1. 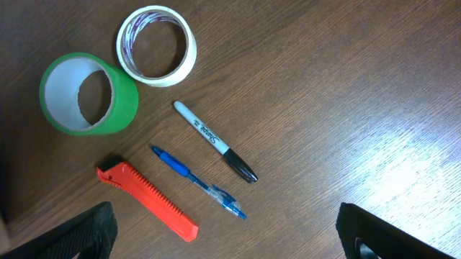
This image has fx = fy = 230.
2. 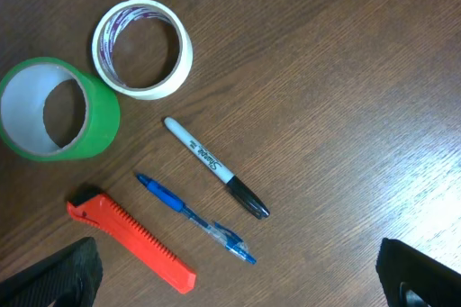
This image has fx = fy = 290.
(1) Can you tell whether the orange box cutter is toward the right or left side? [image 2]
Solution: left
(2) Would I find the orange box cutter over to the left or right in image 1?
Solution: left
